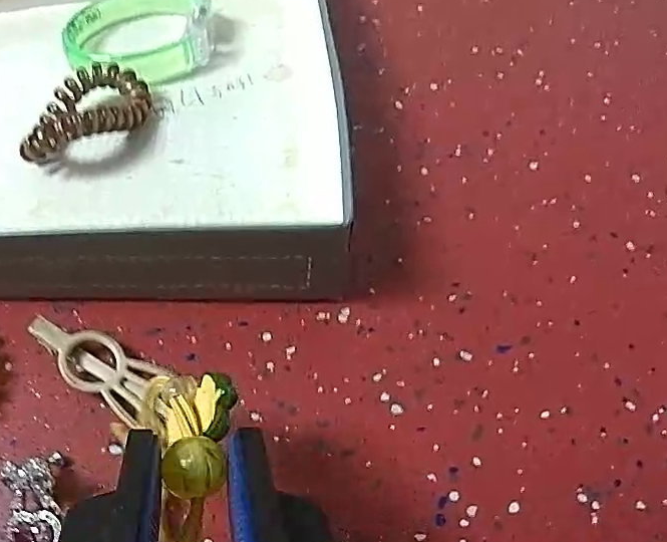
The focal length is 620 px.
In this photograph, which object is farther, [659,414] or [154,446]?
[659,414]

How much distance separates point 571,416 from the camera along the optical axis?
18.0 centimetres

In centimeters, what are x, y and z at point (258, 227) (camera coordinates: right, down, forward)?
(-2.0, -1.2, 16.7)

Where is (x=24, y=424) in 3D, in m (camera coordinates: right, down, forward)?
(-0.090, 0.046, 0.162)

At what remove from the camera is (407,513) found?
0.522ft

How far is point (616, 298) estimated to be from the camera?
0.688ft

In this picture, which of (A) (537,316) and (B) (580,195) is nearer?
(A) (537,316)

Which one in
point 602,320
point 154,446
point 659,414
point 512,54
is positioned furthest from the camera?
point 512,54

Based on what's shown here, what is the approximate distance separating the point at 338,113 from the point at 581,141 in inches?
4.86

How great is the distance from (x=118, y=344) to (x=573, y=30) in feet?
0.99

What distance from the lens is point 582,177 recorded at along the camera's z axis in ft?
0.81

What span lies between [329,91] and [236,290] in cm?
8.9

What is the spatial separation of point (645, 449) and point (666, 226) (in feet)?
0.34

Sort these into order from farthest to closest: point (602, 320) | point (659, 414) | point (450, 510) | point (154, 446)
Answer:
1. point (602, 320)
2. point (659, 414)
3. point (450, 510)
4. point (154, 446)

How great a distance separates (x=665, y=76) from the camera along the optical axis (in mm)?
308

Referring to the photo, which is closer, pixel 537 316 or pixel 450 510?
pixel 450 510

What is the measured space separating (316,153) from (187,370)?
100 millimetres

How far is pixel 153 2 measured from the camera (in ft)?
0.95

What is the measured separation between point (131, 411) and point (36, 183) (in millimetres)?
105

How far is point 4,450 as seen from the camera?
0.512 ft

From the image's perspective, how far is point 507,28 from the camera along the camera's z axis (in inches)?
12.40

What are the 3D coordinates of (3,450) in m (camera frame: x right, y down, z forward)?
(-0.094, 0.053, 0.156)

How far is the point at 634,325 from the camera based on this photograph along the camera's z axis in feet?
0.67
